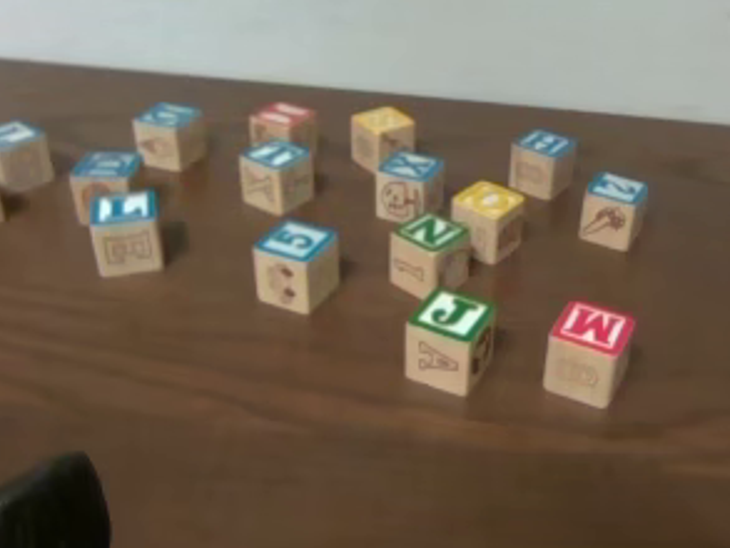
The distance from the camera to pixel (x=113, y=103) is 0.61 m.
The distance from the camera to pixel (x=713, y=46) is 0.55 m.
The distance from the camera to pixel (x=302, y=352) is 0.38 m.
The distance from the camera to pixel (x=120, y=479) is 0.32 m.
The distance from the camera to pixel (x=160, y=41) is 0.64 m.
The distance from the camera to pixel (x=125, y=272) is 0.43 m.
